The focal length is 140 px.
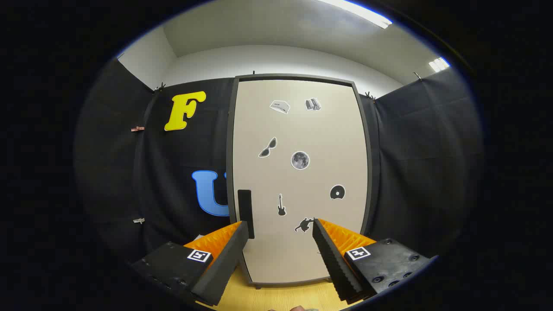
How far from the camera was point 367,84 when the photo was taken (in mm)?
1185

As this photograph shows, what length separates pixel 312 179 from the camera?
0.31 meters

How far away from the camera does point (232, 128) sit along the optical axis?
31.4 cm

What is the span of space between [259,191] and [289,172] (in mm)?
83

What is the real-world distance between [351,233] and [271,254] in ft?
0.97

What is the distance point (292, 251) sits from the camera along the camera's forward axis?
296 millimetres

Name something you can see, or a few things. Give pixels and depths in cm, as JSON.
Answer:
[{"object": "tall cabinet", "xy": [302, 129], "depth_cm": 32.1}, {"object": "black vertical handle", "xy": [245, 213], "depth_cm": 29.9}]

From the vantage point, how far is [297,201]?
1.005ft

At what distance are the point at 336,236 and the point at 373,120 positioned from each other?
1.15 meters

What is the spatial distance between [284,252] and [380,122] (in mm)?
1092

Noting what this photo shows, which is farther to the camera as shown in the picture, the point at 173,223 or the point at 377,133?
the point at 377,133

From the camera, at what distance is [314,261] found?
0.30 m

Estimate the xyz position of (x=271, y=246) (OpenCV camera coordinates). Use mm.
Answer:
(-20, 248, 295)

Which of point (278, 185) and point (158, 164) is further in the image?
point (158, 164)

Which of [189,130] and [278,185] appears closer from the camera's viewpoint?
[278,185]

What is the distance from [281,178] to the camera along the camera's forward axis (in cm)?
31.0

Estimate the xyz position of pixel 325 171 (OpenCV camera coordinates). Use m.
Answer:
(0.104, 0.028, 0.313)

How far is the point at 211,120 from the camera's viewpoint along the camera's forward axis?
777 mm
